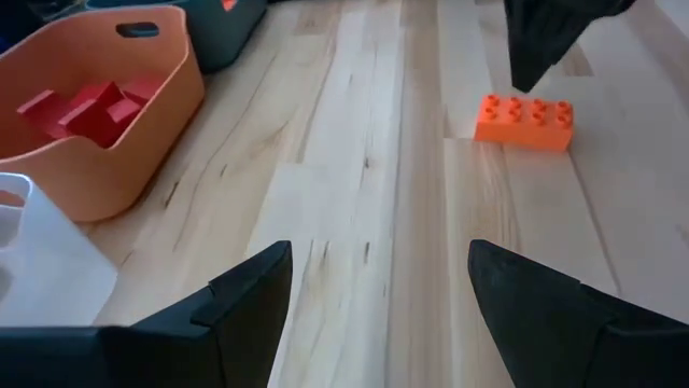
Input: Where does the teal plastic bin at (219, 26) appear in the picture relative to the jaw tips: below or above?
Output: above
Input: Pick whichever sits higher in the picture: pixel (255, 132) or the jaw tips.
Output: pixel (255, 132)
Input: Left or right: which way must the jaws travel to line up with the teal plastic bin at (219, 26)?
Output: left
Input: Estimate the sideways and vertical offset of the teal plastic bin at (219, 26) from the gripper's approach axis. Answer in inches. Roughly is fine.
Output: 6 inches left and 4 inches up
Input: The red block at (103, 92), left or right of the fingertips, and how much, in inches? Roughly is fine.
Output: 10 inches left
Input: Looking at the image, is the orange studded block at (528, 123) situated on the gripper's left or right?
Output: right
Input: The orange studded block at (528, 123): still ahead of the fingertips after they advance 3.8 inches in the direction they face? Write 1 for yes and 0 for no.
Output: 1
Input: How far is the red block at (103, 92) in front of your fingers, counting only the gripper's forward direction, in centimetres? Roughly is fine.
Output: 25 centimetres
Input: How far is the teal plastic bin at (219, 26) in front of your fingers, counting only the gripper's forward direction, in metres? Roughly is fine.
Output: 0.30 metres
